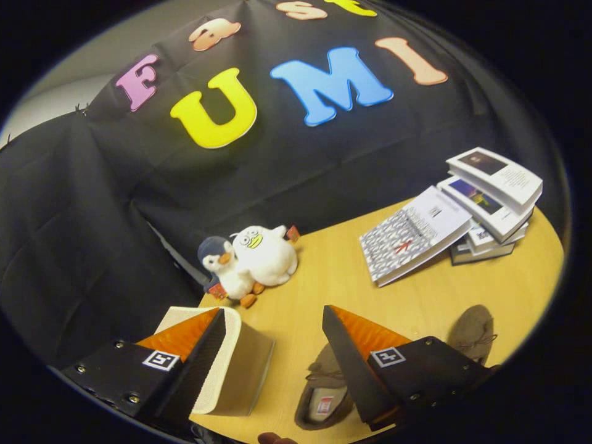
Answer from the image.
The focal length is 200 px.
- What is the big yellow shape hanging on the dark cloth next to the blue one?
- The letter U
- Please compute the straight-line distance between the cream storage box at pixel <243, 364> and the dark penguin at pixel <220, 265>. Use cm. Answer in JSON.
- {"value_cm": 30.1}
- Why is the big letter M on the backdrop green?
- The big letter M isn't green; it's blue.
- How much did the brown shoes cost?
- The photo doesn't show a price, so I can't tell what the shoes cost.
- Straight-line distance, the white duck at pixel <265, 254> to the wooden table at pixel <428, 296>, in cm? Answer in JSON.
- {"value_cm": 41.1}
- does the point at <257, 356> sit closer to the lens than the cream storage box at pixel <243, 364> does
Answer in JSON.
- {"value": false}
